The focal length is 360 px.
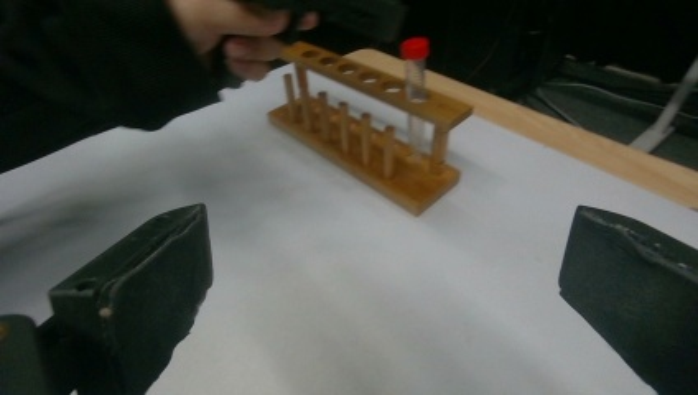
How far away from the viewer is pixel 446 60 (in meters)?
1.529

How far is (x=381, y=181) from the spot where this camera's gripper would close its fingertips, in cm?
23.3

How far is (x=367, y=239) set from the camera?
31.2 cm

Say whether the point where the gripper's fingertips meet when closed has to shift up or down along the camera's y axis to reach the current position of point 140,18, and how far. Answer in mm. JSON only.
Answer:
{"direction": "up", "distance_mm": 124}

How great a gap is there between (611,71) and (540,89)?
1.387 feet

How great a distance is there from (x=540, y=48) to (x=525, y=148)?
1.352m

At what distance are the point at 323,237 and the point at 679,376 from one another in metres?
0.266

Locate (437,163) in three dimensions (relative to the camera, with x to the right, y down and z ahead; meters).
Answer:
(0.084, -0.031, 0.338)

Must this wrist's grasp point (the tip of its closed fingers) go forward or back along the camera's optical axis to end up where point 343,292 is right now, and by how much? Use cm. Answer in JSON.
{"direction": "forward", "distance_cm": 16.3}

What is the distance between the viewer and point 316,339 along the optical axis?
0.815 feet

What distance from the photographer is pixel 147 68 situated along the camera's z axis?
0.251 m

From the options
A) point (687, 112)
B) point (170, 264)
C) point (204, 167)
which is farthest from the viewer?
point (687, 112)

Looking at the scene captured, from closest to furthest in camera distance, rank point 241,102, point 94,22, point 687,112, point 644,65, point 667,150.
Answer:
point 94,22
point 241,102
point 667,150
point 687,112
point 644,65

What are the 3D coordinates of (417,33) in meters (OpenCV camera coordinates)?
(0.293, -0.693, 1.516)

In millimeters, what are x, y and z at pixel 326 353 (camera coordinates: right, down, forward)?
(-14, 106, 241)

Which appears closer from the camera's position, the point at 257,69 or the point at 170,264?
the point at 170,264

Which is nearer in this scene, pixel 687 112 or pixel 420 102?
pixel 420 102

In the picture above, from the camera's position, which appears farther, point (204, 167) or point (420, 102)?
point (204, 167)

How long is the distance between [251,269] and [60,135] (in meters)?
0.189

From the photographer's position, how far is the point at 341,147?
0.388 m

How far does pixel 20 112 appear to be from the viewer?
263 millimetres

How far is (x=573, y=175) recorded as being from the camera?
35.9 centimetres

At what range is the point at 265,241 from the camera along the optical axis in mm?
317

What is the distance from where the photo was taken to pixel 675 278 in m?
0.062

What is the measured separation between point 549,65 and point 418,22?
0.641m

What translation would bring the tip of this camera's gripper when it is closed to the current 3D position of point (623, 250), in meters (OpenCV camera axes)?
(0.046, 0.004, -0.042)

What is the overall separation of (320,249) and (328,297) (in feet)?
0.157
